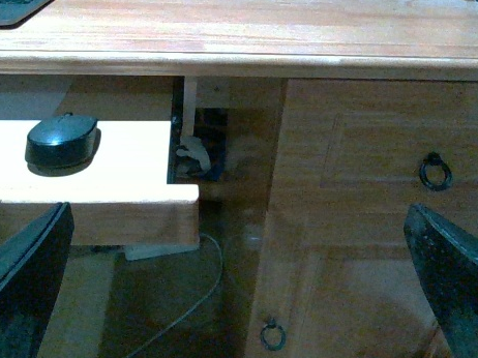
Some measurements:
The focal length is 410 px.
The small oval wireless mouse at (63, 141) has a width of 6.0 centimetres.
Measured from the camera, the small oval wireless mouse at (63, 141) is 35.7 centimetres away.
